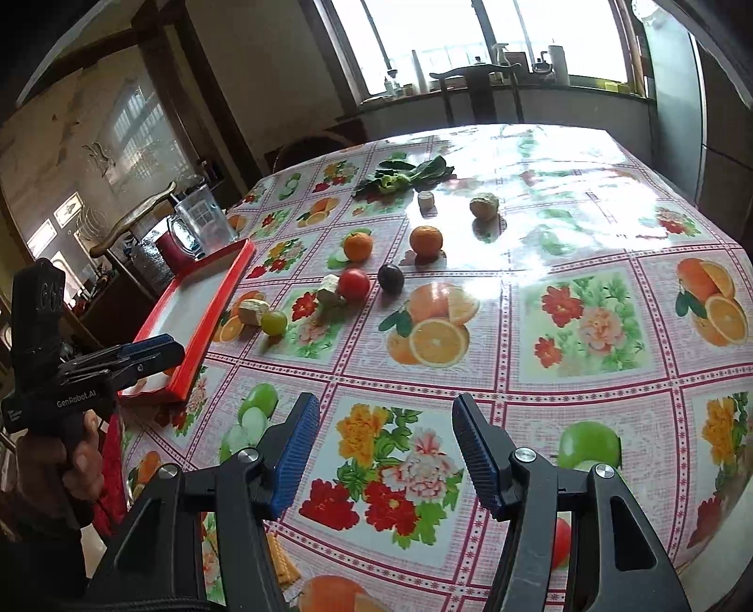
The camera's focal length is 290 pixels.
How wide does the hand have to open to take the red tomato @ column 354, row 283?
Approximately 3.0 cm
In this picture, how far from the camera is the red tomato @ column 354, row 283?
Approximately 26.6 cm
Give the depth of the dark purple fruit relative to the camera.
Approximately 26.3 cm
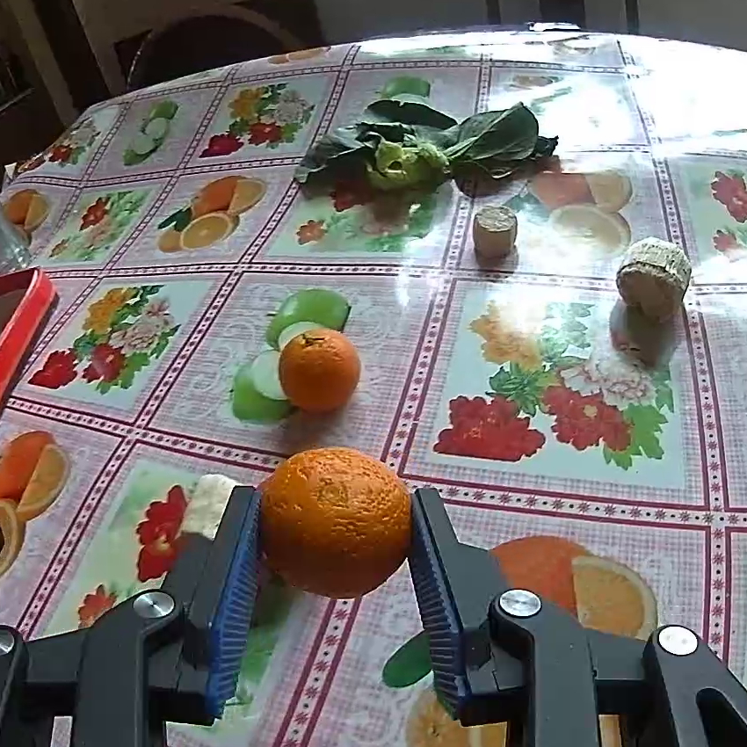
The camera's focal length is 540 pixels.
How wide does the hand have to open to take the orange @ column 334, row 512?
Approximately 3.2 cm
In this picture, how far from the camera is the leafy green vegetable @ column 402, row 144?
Approximately 33.1 cm
Give the depth of the orange @ column 334, row 512 relative to the camera.
Approximately 10.6 cm
